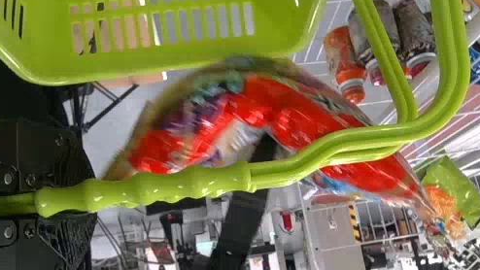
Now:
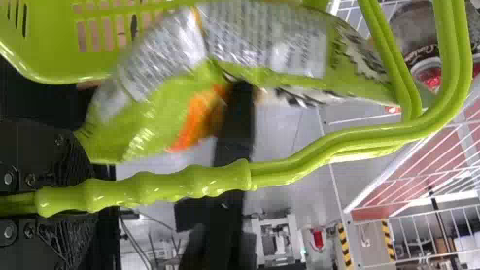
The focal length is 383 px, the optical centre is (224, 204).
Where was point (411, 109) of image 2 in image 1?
moved
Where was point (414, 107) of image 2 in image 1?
moved
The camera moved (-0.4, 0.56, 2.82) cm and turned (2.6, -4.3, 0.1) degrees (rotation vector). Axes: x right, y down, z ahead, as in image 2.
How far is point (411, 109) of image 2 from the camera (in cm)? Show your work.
Same point in image 1: it moved, so can't triangulate
Estimated depth ≈ 18.0 cm
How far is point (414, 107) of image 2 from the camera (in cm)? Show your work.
Same point in image 1: it moved, so can't triangulate
Estimated depth ≈ 18.0 cm
